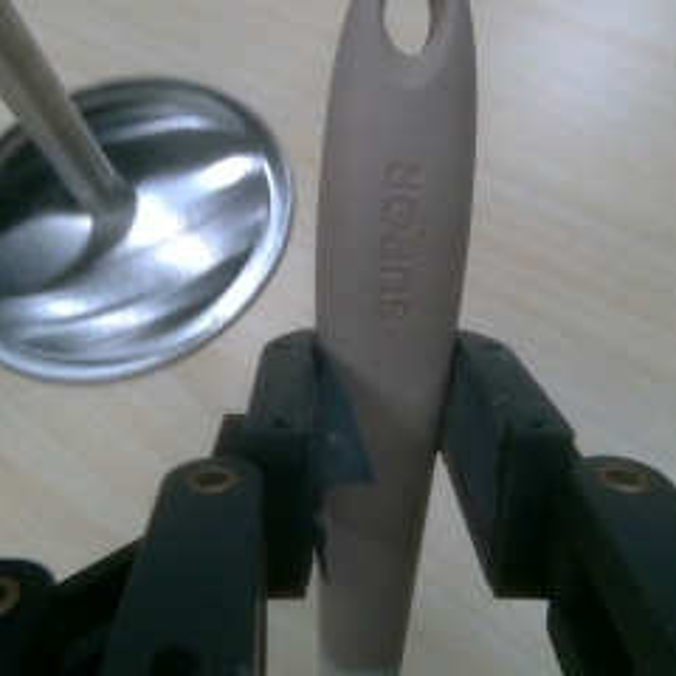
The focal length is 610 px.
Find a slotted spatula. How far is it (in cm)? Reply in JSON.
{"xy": [392, 266], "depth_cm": 8.4}
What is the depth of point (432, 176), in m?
0.08
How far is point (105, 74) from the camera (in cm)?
28.4
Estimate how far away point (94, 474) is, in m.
0.21
